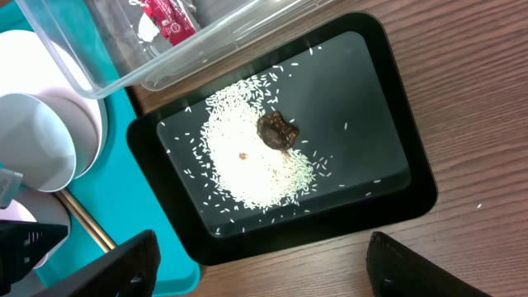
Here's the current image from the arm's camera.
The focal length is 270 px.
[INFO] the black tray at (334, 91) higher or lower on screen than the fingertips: Higher
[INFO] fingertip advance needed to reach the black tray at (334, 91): 189 millimeters
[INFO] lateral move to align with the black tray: Right by 70 millimeters
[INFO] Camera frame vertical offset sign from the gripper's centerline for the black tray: Up
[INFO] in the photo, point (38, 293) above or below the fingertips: Below
